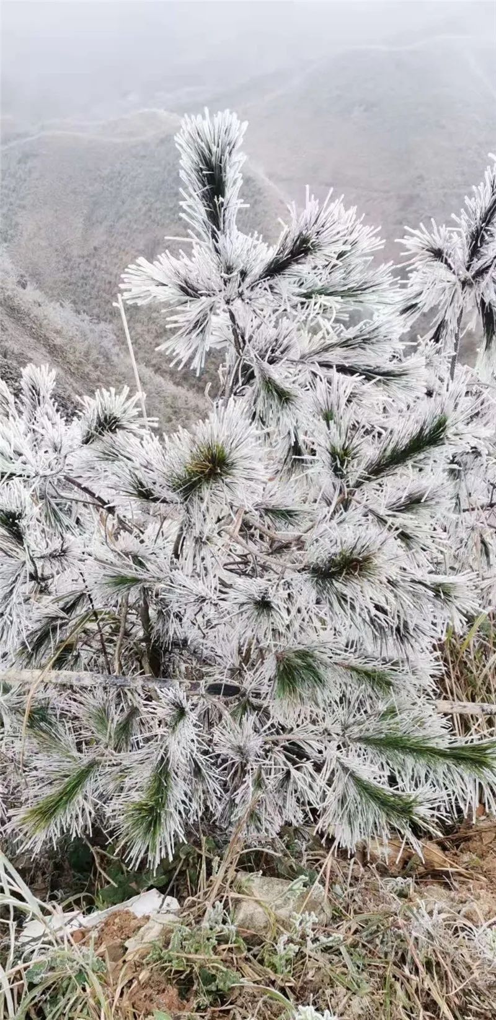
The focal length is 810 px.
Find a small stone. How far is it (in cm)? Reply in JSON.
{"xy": [273, 901], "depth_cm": 142.9}
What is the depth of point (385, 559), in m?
1.174
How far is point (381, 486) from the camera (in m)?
1.239
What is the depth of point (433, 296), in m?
1.564
